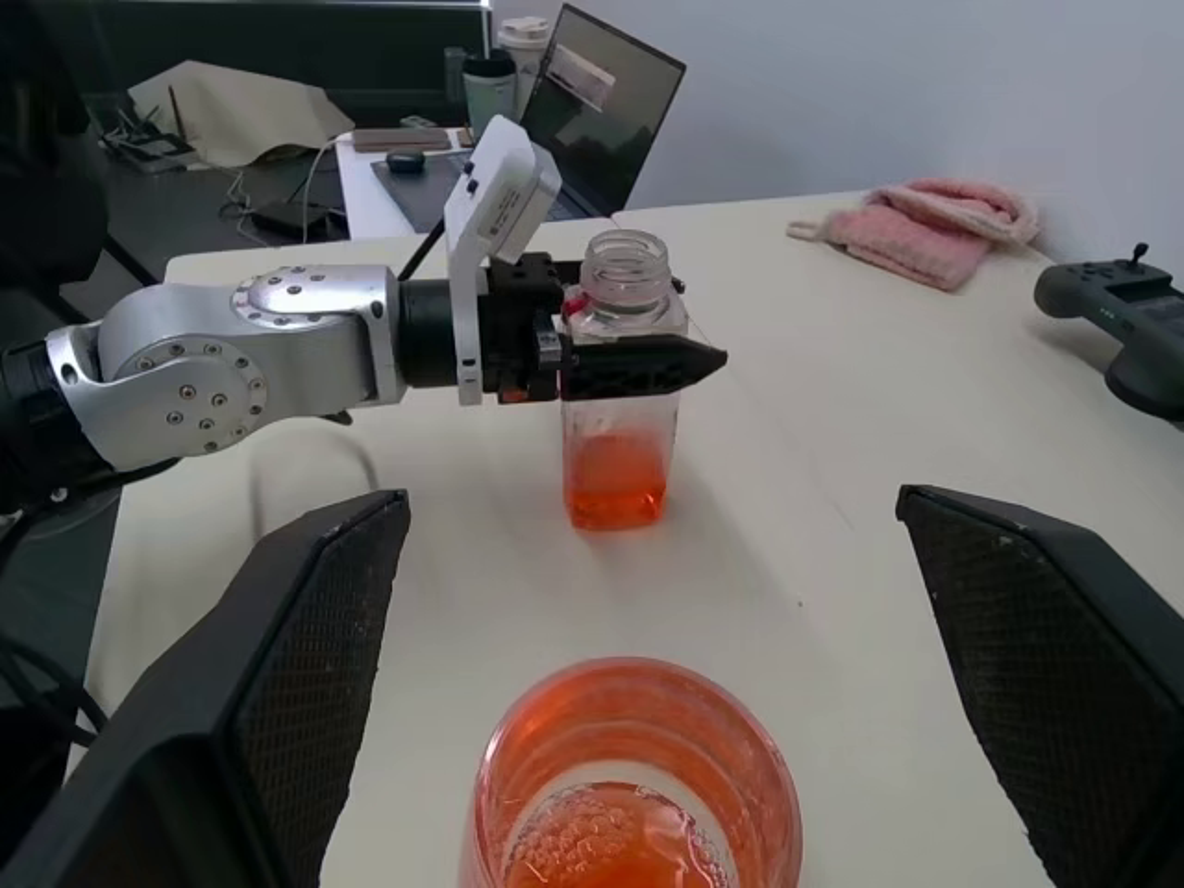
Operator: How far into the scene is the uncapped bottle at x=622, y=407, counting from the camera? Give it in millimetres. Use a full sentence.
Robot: The camera sees the uncapped bottle at x=622, y=407 at a depth of 333 mm.
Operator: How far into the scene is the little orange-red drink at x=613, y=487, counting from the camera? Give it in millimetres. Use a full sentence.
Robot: The camera sees the little orange-red drink at x=613, y=487 at a depth of 370 mm.
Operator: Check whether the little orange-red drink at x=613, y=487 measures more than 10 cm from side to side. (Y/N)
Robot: N.
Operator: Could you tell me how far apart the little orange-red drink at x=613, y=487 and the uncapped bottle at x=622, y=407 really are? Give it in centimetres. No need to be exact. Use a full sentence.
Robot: Taking depth into account, the little orange-red drink at x=613, y=487 and the uncapped bottle at x=622, y=407 are 5 cm apart.
